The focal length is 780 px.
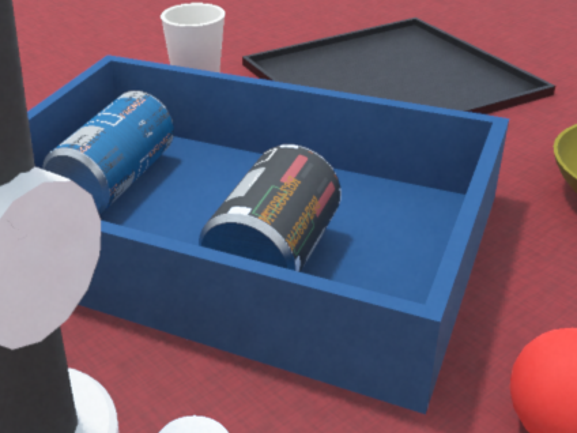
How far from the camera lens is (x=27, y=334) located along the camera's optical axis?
342 mm

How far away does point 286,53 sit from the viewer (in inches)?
36.99

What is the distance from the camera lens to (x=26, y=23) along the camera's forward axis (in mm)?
1037

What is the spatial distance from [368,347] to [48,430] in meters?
0.193

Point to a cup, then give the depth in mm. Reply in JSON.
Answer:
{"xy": [193, 38], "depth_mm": 792}

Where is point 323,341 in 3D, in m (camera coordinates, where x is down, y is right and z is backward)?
(0.077, 0.021, -0.493)

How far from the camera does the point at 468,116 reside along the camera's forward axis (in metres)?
0.655

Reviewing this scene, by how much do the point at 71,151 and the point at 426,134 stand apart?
0.295m

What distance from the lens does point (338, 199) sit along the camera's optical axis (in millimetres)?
613

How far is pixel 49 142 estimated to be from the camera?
0.681 meters

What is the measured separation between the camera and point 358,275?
1.962 ft

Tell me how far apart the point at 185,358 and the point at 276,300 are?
0.084 m

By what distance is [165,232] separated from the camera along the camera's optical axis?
0.638 meters

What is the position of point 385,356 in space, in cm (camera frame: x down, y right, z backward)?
(8.3, 5.7, -48.1)
